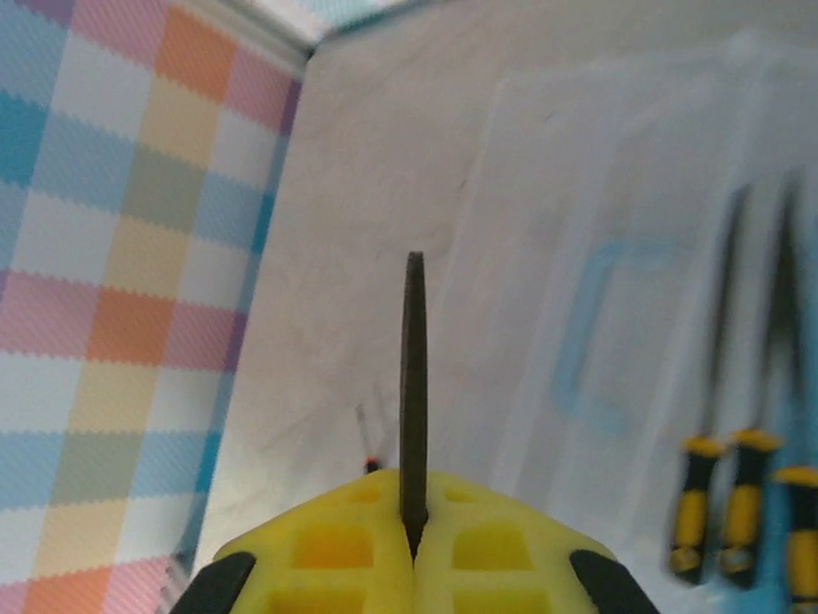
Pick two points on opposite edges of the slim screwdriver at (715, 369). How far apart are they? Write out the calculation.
Actual size ≈ 17.4 cm
Edges: (682, 578), (745, 188)
Apparent size = sqrt((745 - 682)^2 + (578 - 188)^2) = 395 px
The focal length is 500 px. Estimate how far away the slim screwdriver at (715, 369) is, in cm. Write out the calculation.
Depth = focal length * actual size / apparent size = 500 * 17.4 / 395 = 22.0 cm
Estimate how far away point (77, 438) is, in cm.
58.6
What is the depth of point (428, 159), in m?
0.479
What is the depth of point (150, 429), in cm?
64.5
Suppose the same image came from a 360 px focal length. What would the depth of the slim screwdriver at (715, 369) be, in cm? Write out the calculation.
Depth = focal length * actual size / apparent size = 360 * 17.4 / 395 = 15.9 cm
